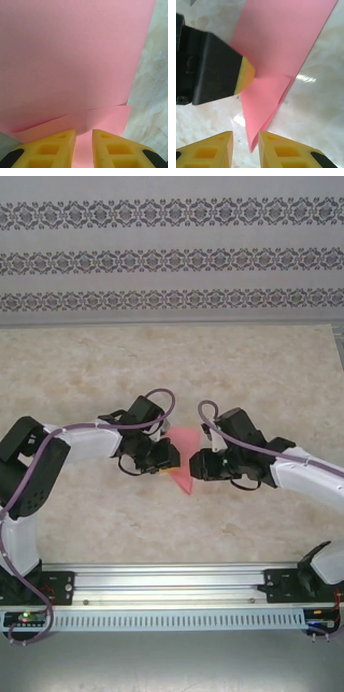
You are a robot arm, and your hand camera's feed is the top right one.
To reach the sheet located at (x=283, y=38), the hand has to go right.
Seen from the wrist camera, the sheet located at (x=283, y=38) sits off the gripper axis vertically, at 5.4 centimetres up.
The forward distance from the fingertips along the gripper's pointing direction to the sheet located at (x=283, y=38) is 8.3 centimetres.
